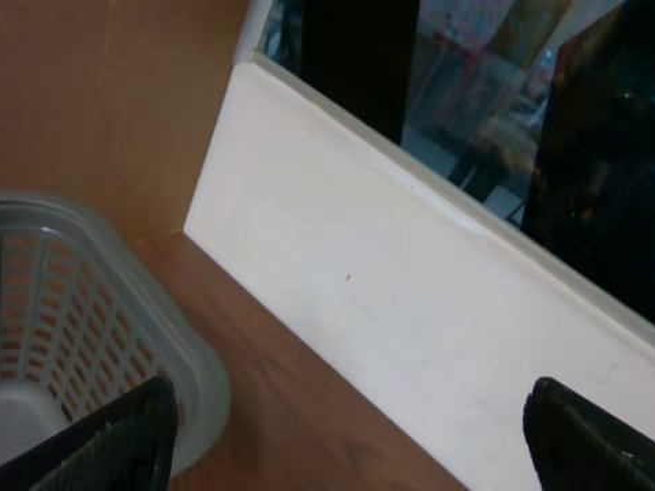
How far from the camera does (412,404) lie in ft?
2.393

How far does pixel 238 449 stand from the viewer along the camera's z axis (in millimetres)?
610

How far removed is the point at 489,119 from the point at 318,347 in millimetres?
481

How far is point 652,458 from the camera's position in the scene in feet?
0.191

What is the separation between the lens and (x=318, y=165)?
0.699 metres

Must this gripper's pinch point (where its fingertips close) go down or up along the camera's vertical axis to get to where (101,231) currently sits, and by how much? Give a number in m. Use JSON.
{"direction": "up", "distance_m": 0.047}

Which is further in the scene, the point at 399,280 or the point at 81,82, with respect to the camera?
the point at 399,280

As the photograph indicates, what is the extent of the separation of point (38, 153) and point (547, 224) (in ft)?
2.183

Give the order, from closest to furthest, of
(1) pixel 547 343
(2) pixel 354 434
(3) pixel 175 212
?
(1) pixel 547 343 < (2) pixel 354 434 < (3) pixel 175 212

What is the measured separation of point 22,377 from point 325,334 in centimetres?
44.0

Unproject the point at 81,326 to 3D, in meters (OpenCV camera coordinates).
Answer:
(-0.245, 0.081, 0.450)

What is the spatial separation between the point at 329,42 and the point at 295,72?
7.6 centimetres

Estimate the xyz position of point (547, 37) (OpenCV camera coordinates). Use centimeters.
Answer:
(25.9, -24.5, 50.5)

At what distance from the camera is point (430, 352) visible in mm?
684

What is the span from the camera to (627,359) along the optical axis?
528 mm

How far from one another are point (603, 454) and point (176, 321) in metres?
0.350

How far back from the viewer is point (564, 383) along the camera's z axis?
0.580 meters

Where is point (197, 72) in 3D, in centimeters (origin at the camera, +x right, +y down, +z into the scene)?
(-19.8, -26.3, 68.3)

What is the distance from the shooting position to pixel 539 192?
0.561 meters

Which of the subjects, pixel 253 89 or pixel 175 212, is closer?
pixel 253 89

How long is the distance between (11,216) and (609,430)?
0.470 m

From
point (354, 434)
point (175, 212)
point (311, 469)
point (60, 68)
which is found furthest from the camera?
point (175, 212)

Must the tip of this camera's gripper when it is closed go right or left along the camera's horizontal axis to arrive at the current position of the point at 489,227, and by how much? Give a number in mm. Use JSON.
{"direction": "right", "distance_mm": 215}

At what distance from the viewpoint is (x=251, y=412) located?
663mm

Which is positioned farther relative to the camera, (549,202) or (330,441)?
(330,441)

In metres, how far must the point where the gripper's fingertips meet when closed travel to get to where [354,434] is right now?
0.668

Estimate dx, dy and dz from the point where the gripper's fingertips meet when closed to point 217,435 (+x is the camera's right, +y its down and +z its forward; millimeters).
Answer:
(-82, 103, 225)
